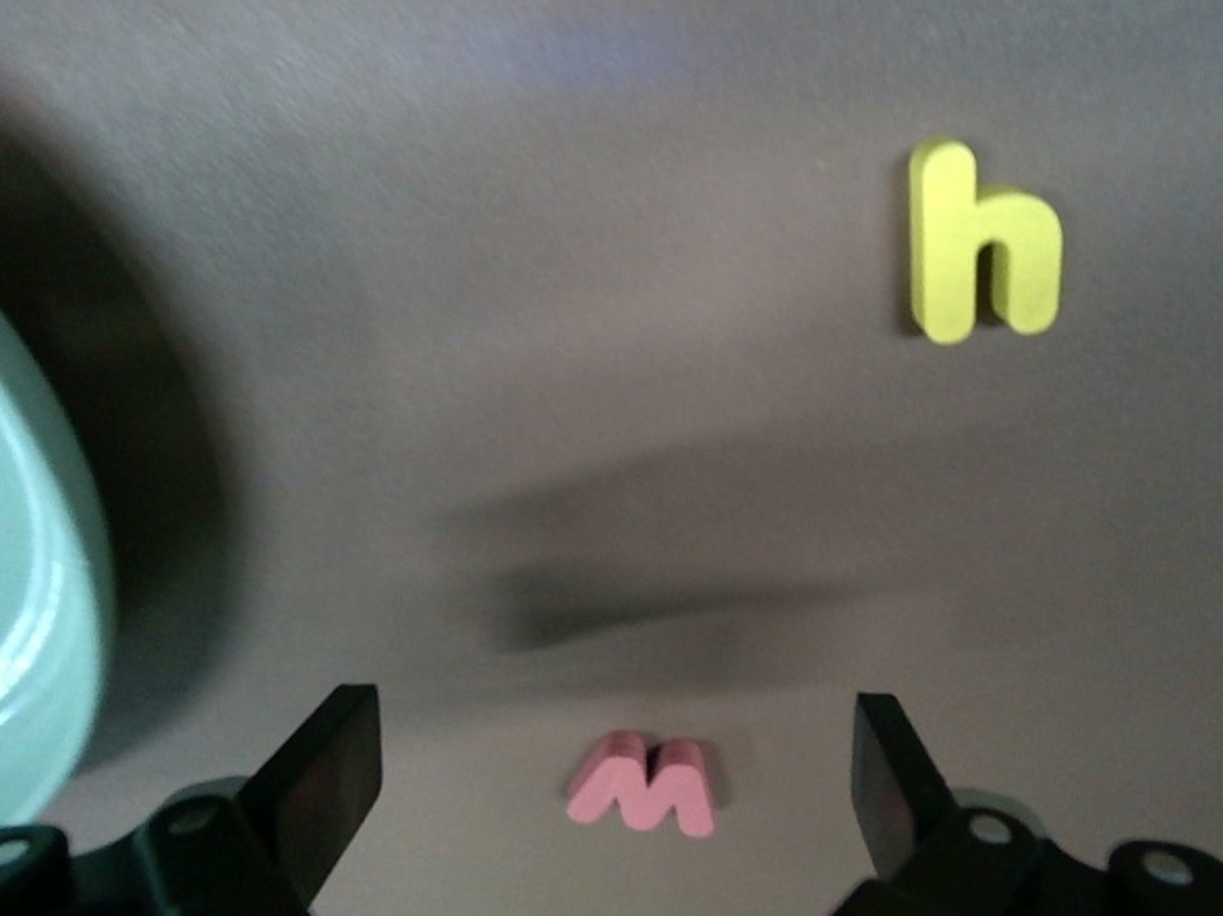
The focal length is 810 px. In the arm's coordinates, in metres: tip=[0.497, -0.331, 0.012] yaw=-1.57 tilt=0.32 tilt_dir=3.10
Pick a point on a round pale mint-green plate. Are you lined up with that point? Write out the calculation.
Round pale mint-green plate: pixel (63, 689)
Spot straight below the gripper: (625, 668)
Offset right in the picture ≈ -0.108 m
Offset up in the picture ≈ 0.015 m, after correcting for the viewing angle (in raw pixels, the point is below the landing spot)
Picture right, in the arm's axes = (cos(yaw), sin(yaw)) = (cos(-1.57), sin(-1.57)) = (0.001, -1.000)
Picture up, in the arm's axes = (-sin(yaw), cos(yaw)) = (1.000, 0.001)
Move = offset right × picture right + offset up × picture up = -0.108 × (0.001, -1.000) + 0.015 × (1.000, 0.001) = (0.015, 0.108) m
Target = tip + move = (0.497, -0.331) + (0.015, 0.108) = (0.512, -0.223) m
Length of the move = √(0.015² + 0.108²) = 0.109 m
Lined up (within 0.02 m)? 0.109 ≥ 0.02, so no
